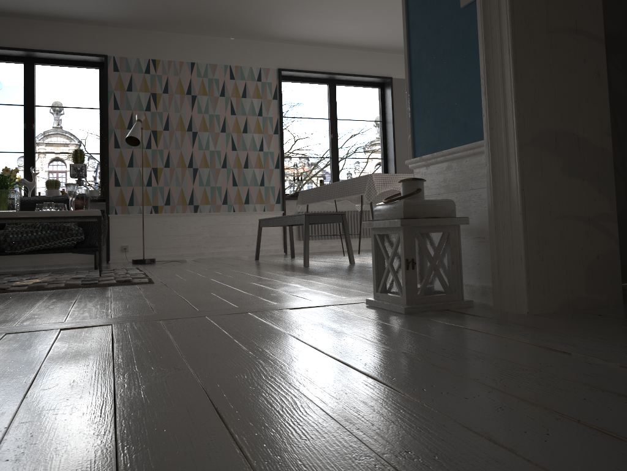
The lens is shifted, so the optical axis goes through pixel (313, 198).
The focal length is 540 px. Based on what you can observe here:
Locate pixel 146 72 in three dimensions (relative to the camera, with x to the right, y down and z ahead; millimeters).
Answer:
(-2176, -1637, 7063)

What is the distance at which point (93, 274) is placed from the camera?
4339 mm

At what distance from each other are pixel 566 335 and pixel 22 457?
1243mm

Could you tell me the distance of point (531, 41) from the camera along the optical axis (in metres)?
1.83

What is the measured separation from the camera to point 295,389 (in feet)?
3.31

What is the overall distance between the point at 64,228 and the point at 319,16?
13.0 feet

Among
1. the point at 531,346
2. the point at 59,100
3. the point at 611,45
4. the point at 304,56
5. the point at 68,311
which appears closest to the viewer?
the point at 531,346

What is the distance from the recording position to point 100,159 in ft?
22.9

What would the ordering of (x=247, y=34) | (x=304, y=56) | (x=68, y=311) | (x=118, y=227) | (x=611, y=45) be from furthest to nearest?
(x=304, y=56) → (x=247, y=34) → (x=118, y=227) → (x=611, y=45) → (x=68, y=311)

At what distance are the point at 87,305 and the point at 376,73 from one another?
6.62m

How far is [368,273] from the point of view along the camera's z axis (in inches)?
145

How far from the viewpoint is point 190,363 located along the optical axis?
1.24 m

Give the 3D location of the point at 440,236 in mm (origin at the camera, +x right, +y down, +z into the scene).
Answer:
(461, 138, 1965)

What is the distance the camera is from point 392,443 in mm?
737

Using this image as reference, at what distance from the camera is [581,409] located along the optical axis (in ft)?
2.76

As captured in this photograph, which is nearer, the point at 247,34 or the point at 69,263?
the point at 69,263

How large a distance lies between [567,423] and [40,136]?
38476 mm

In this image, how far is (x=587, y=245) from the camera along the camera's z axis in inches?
72.8

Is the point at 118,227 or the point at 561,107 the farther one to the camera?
the point at 118,227

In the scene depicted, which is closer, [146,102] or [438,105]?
[438,105]

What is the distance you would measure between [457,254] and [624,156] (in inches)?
46.6

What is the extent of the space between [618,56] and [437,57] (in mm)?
1002

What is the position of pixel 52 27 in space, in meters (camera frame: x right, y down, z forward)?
(-3.23, -2.11, 6.70)
